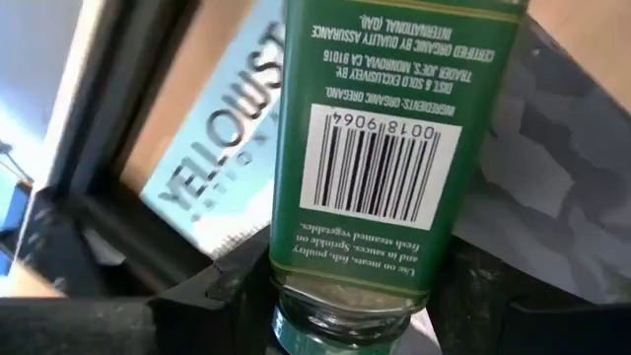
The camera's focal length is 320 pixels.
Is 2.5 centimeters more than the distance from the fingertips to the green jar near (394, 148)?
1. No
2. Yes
1.
